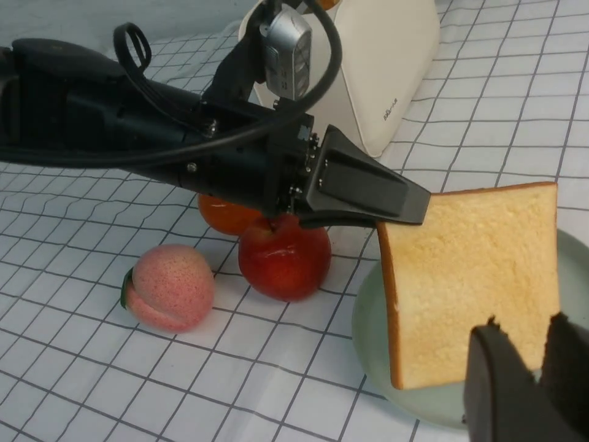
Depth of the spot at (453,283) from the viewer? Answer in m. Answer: 0.340 meters.
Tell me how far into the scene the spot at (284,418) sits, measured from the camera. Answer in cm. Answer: 41.7 centimeters.
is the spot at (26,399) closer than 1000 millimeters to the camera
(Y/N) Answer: Y.
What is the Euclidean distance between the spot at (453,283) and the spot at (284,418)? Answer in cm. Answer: 17.1 centimeters.
